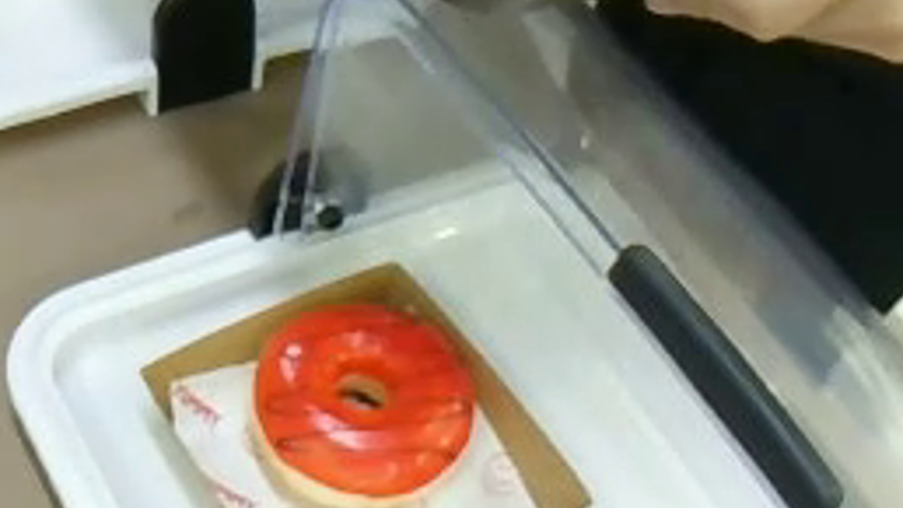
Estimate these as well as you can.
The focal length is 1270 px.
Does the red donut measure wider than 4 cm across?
yes
